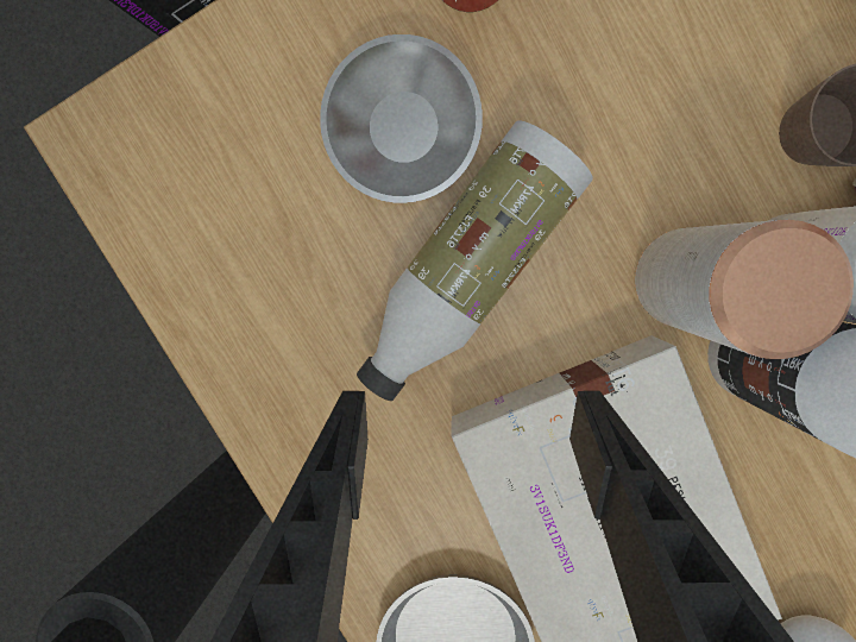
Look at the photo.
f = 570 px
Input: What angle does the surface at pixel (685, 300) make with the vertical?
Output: 0°
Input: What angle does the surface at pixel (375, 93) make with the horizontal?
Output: 37°
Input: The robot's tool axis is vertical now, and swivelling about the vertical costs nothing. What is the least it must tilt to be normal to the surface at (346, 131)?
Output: 41°
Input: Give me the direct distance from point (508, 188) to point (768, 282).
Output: 14 centimeters
